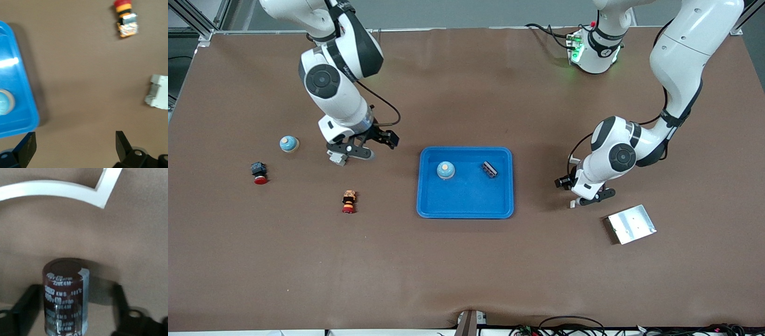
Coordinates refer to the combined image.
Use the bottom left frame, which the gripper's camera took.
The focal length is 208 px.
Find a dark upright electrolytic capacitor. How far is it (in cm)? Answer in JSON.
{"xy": [65, 304], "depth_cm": 12.4}
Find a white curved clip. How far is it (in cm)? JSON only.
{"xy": [23, 192], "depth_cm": 10.8}
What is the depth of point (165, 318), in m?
0.110
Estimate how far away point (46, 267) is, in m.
0.134
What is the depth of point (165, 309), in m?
0.162
